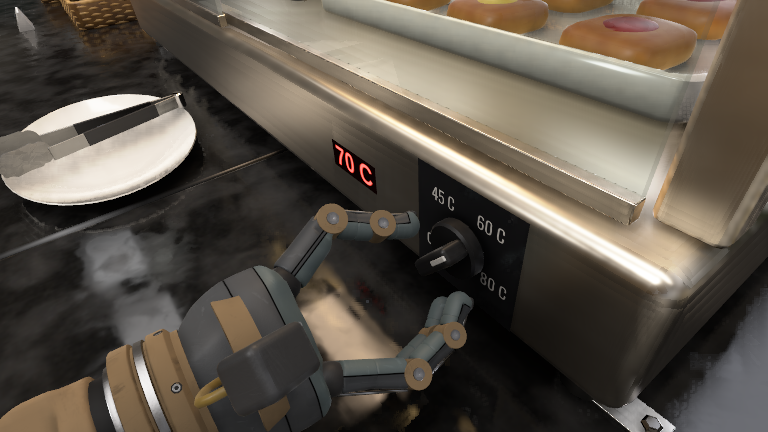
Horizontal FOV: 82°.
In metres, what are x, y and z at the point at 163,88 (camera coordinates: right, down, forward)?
(-0.353, -0.204, 0.704)

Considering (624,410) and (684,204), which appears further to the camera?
(624,410)

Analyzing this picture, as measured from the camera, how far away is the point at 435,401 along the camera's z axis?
0.27 m

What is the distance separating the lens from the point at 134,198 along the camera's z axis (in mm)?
461

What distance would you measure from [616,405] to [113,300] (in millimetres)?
356

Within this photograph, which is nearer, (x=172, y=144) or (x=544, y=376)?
(x=544, y=376)

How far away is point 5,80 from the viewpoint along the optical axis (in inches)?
30.77

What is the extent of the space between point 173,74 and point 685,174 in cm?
78.5

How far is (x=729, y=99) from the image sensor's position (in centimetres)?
15.2

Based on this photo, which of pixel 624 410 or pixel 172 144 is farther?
pixel 172 144

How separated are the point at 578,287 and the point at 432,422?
0.392 feet

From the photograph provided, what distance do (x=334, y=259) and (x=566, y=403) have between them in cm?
20.0

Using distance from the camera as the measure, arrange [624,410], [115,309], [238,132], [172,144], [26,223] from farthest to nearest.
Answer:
[238,132] > [172,144] > [26,223] > [115,309] > [624,410]

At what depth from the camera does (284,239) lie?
1.293 ft

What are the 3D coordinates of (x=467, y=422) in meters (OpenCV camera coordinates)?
(0.049, 0.120, 0.256)

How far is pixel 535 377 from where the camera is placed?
0.903 ft

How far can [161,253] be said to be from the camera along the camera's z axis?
0.39m

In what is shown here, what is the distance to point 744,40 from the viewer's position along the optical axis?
0.468ft

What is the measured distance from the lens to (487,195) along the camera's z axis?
231 mm

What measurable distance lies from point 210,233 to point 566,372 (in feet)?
1.04

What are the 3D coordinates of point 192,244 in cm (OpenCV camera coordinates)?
(-17.3, 2.6, 39.6)

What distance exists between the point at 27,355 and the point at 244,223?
0.604 feet

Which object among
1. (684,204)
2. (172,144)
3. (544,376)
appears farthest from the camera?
(172,144)
